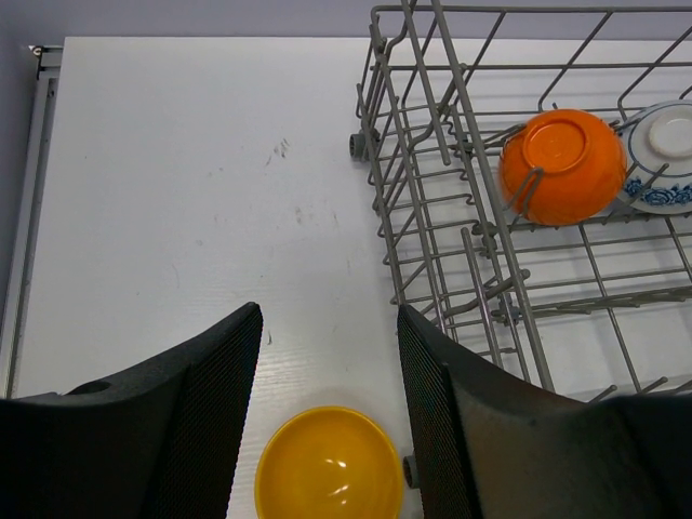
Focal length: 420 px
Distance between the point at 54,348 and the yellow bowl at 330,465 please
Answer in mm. 266 millimeters
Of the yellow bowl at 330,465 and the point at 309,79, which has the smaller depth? The yellow bowl at 330,465
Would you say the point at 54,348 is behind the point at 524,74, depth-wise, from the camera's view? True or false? False
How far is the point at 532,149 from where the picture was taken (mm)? 391 millimeters
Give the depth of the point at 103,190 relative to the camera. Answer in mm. 433 millimeters
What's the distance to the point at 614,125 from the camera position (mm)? 412 millimeters
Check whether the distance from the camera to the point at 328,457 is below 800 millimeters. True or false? True
